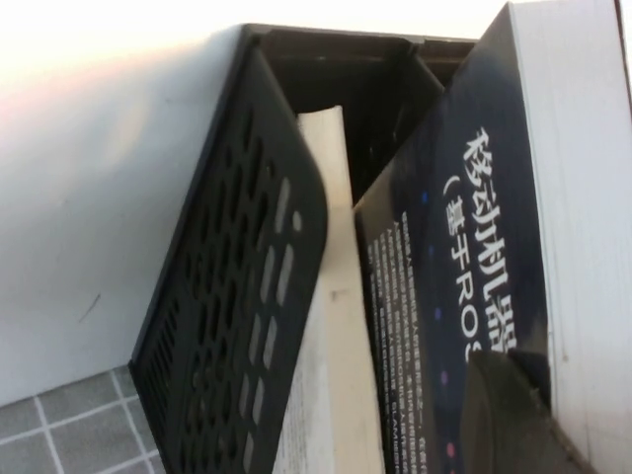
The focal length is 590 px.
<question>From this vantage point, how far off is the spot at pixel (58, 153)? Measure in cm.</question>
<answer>24.1</answer>
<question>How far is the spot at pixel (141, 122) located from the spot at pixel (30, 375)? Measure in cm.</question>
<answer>22.9</answer>
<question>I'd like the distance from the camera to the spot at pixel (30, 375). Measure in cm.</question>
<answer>39.4</answer>
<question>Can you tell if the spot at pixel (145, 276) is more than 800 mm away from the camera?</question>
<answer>No</answer>
